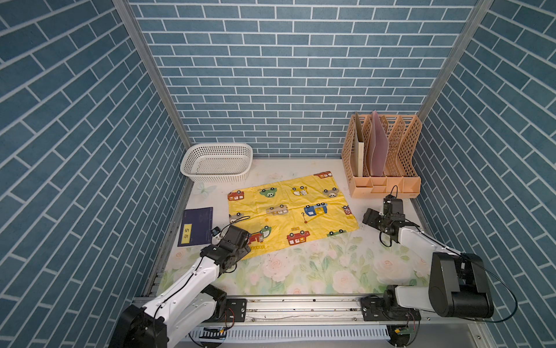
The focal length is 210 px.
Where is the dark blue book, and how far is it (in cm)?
(195, 230), 93.9 cm
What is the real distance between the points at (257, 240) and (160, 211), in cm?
44.7
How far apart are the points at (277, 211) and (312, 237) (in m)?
0.201
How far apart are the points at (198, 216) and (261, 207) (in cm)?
29.3
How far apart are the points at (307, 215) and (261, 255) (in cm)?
27.5
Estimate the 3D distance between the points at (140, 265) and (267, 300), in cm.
49.9
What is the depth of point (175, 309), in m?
0.448
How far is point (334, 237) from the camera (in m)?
0.934
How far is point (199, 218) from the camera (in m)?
0.981
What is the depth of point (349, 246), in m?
0.906
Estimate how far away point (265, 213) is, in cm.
99.9
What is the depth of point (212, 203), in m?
1.046
